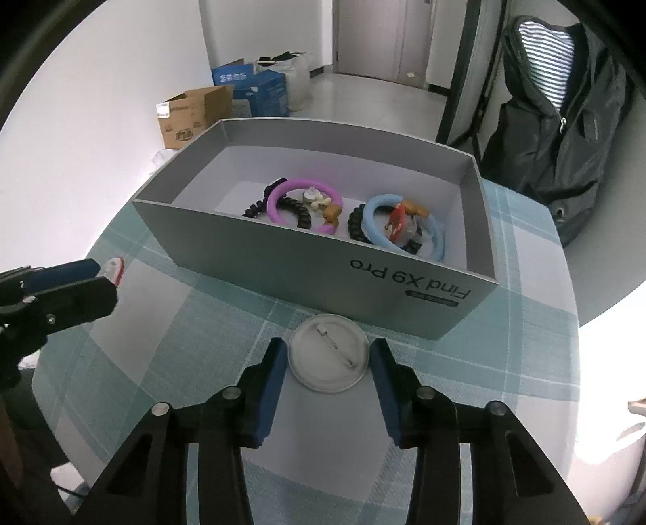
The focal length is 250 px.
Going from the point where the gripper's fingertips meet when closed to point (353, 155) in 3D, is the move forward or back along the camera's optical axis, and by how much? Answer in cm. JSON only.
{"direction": "forward", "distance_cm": 2.1}

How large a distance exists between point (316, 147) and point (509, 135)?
29.3cm

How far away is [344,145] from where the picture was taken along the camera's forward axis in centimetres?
14.5

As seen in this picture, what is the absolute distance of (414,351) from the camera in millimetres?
123

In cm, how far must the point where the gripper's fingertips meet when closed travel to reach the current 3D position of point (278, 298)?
4.2

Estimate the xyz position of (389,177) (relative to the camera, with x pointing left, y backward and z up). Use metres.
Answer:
(-0.040, -0.154, 0.069)

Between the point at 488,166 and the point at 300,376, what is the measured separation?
437 millimetres

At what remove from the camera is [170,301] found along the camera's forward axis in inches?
5.44

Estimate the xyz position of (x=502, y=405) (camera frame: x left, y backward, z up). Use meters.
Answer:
(-0.059, -0.062, -0.043)

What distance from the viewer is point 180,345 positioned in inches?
4.87

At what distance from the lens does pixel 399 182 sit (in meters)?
0.154

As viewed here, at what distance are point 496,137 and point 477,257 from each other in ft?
1.233

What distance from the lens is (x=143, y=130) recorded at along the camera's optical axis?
616mm

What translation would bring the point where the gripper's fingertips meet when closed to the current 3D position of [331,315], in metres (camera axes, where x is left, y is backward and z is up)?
(0.000, -0.001, 0.018)

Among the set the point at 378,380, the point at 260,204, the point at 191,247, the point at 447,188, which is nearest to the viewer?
the point at 378,380

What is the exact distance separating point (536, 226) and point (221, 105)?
0.955 metres

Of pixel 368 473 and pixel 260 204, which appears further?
pixel 260 204

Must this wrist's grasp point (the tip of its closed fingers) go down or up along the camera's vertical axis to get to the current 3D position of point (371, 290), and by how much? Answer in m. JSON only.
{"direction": "up", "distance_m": 0.032}

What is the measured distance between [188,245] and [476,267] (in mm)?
144

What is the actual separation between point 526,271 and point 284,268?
6.97 inches

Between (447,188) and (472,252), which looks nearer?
(472,252)

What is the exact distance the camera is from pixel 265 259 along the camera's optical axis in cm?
10.7

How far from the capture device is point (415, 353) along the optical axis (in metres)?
0.123

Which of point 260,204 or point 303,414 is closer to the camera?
point 303,414

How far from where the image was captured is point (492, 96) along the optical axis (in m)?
0.766

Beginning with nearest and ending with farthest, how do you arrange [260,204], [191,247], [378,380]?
[378,380] → [191,247] → [260,204]

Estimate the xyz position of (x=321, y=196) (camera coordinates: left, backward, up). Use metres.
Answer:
(0.006, -0.172, 0.060)
